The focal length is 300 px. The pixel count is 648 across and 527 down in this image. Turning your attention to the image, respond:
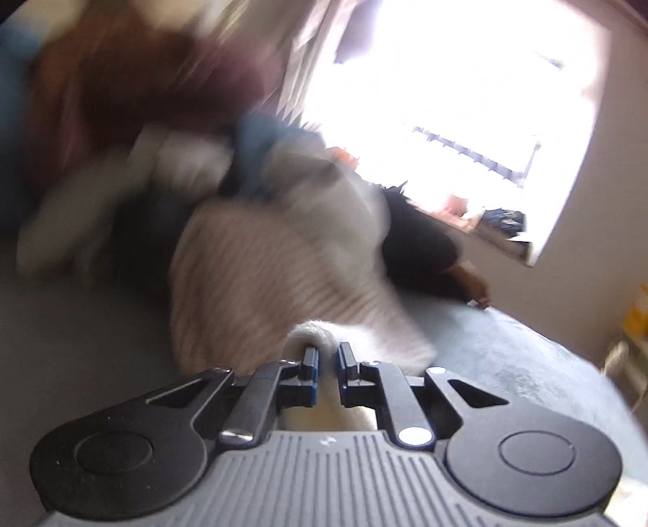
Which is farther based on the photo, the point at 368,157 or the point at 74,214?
the point at 368,157

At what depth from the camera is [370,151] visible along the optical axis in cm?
227.0

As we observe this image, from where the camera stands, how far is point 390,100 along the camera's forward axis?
2.098 meters

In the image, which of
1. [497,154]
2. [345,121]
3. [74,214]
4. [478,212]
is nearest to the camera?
[74,214]

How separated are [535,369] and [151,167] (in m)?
0.803

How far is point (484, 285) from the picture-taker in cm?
83.5

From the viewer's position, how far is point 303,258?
322mm

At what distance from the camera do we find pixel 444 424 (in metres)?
0.070

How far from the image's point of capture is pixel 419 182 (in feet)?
7.179

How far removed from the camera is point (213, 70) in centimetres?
38.7

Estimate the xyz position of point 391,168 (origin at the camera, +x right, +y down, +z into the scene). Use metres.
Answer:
(0.517, -0.847, 2.244)

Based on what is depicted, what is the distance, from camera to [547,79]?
148.7cm

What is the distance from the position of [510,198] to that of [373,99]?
134.9 centimetres

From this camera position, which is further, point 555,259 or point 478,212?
point 478,212

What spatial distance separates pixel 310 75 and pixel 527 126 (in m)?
1.700

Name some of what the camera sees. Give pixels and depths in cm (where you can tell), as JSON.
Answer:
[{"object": "checked pink garment", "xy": [251, 276], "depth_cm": 26.7}, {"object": "bright window", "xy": [446, 101]}]

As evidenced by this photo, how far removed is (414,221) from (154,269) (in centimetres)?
48.4

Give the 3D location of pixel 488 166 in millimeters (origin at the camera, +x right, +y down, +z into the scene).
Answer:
(1248, -845, 1965)
